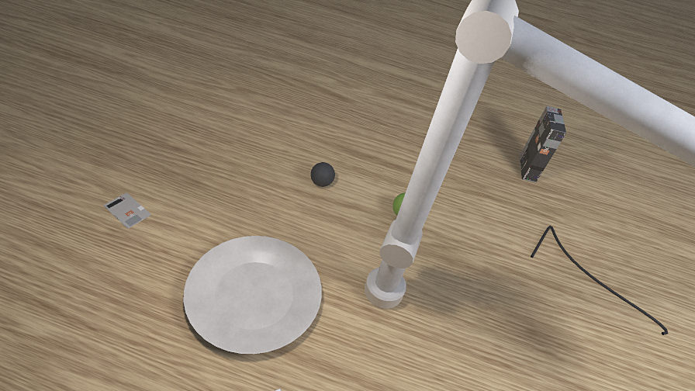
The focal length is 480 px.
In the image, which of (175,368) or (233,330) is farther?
(233,330)

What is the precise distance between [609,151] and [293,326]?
1.063 metres

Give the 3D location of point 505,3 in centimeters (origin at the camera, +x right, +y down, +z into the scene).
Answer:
(17.0, -20.7, 51.4)

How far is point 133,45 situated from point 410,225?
1086mm

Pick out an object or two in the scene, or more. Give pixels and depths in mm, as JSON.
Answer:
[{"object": "box", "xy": [542, 143], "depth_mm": 1145}, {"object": "card", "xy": [127, 210], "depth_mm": 986}, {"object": "plate", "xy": [252, 295], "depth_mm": 890}]

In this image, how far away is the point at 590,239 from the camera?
112.2cm

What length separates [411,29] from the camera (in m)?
1.711

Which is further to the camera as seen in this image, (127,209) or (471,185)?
(471,185)

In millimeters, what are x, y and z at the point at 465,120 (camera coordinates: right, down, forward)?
(151, -95, 607)

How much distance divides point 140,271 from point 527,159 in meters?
0.944

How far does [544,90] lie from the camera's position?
5.103 ft

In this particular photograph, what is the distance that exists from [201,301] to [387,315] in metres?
0.345

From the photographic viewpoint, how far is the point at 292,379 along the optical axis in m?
0.797

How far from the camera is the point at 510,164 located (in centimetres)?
127.0

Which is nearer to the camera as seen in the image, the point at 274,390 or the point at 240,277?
the point at 274,390

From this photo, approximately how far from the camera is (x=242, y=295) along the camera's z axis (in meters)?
0.886

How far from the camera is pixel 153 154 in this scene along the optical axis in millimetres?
1106

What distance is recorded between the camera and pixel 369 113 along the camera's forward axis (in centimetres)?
133.4
